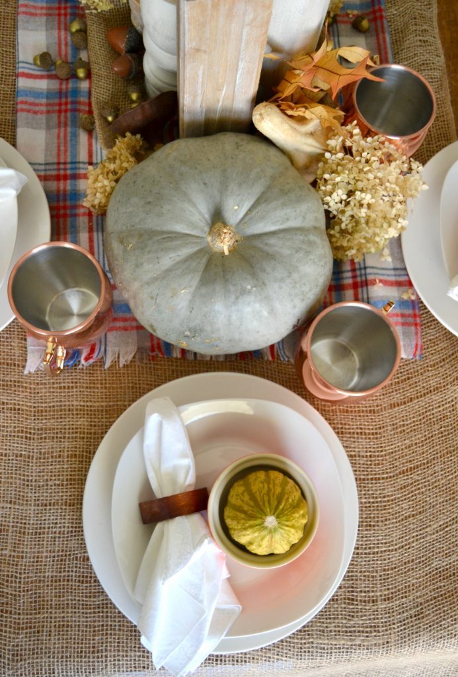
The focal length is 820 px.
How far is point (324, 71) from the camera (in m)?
0.778
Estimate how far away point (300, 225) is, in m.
0.770
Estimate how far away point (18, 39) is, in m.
0.947
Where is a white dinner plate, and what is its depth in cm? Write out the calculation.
Pixel: (184, 397)
Opposite edges: (82, 508), (342, 449)
Size in the image = sqrt((342 - 82)^2 + (508 - 449)^2) = 267 px
Physical size: about 26.7 cm
Depth = focal length * physical size / size in the image = 820 * 26.7 / 267 = 82.0 cm
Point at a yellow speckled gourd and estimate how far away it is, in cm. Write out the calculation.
Pixel: (266, 512)
Opposite edges: (250, 473), (283, 552)
Size in the image = sqrt((283 - 250)^2 + (552 - 473)^2) = 86 px
Physical size: about 7.7 cm
Depth = focal length * physical size / size in the image = 820 * 7.7 / 86 = 73.4 cm
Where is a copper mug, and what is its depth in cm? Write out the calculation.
Pixel: (61, 299)
Opposite edges: (49, 243), (61, 370)
Size in the image = sqrt((61 - 49)^2 + (370 - 243)^2) = 128 px
Physical size: about 12.7 cm
Depth = focal length * physical size / size in the image = 820 * 12.7 / 128 = 81.4 cm
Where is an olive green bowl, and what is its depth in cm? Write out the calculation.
Pixel: (222, 501)
Opposite edges: (250, 566), (269, 453)
Size in the image = sqrt((269 - 250)^2 + (566 - 453)^2) = 115 px
Physical size: about 10.5 cm
Depth = focal length * physical size / size in the image = 820 * 10.5 / 115 = 74.9 cm
